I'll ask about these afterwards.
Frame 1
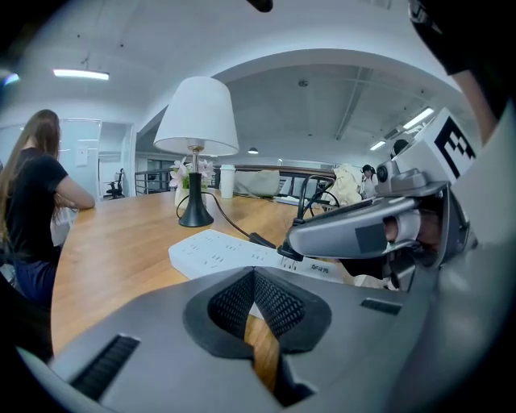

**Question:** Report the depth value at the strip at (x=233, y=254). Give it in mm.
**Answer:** 150

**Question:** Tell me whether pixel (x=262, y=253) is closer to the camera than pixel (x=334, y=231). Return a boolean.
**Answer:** false

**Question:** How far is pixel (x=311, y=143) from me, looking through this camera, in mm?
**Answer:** 4517

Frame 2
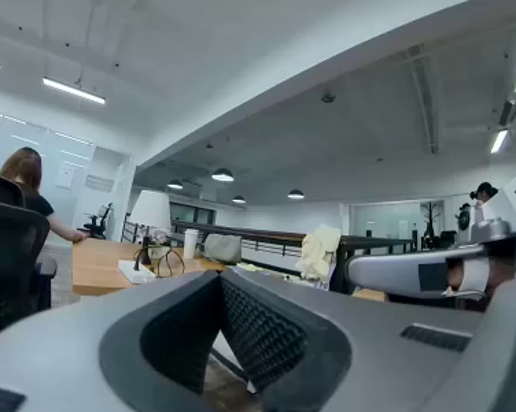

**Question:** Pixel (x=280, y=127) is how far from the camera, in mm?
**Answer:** 3908

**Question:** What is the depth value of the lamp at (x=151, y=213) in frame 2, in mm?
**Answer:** 883

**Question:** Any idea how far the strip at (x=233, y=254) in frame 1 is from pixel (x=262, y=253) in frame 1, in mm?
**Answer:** 40

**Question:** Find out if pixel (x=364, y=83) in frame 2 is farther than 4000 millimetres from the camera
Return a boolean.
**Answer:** false

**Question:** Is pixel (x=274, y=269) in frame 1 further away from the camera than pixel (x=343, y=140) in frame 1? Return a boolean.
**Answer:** false

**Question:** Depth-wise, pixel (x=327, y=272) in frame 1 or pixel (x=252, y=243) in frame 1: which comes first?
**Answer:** pixel (x=327, y=272) in frame 1

